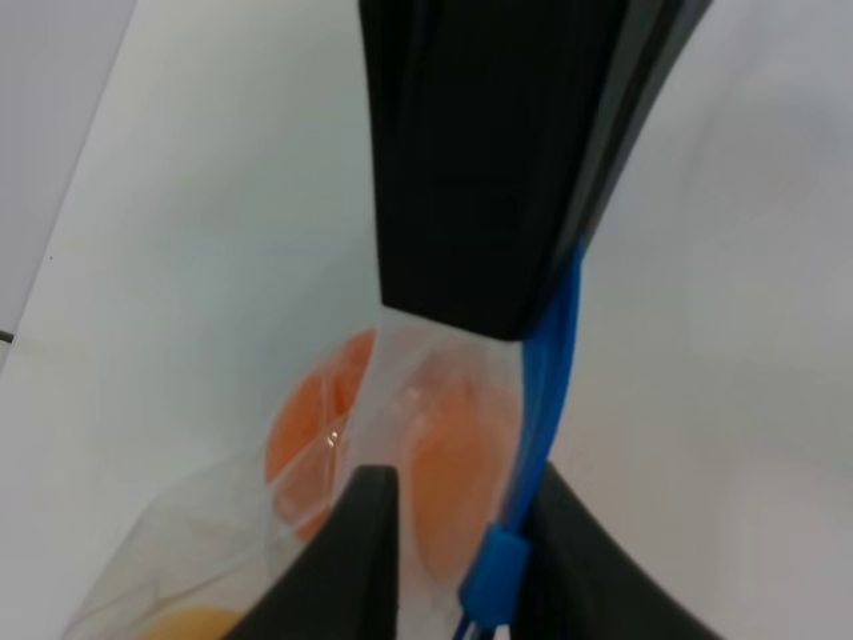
**Could you estimate how far the blue slider at (493, 570) is from the fingertips of the gripper? Tell me briefly.**
About 1.7 cm from the blue slider at (493, 570).

